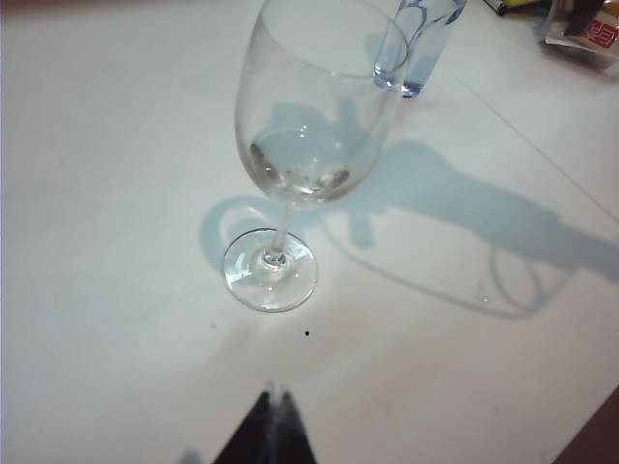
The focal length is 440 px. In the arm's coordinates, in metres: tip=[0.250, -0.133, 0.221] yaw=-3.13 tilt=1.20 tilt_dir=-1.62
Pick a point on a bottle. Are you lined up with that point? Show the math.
Bottle: at (424, 19)
Going straight down, the gripper lands: below the picture
Error right in the picture ~ 0.124 m
Error up in the picture ~ 0.417 m
Picture right, in the arm's axes = (cos(yaw), sin(yaw)) = (cos(-3.13), sin(-3.13)) = (-1.000, -0.012)
Picture up, in the arm's axes = (-sin(yaw), cos(yaw)) = (0.012, -1.000)
Move = error right * picture right + error up * picture up = 0.124 * (-1.000, -0.012) + 0.417 * (0.012, -1.000) = (-0.119, -0.418) m
Target = tip + move = (0.250, -0.133) + (-0.119, -0.418) = (0.131, -0.551) m
Distance to move = sqrt((-0.119)**2 + (-0.418)**2) = 0.435 m
Lined up (within 0.02 m)? 0.435 >= 0.02, so no
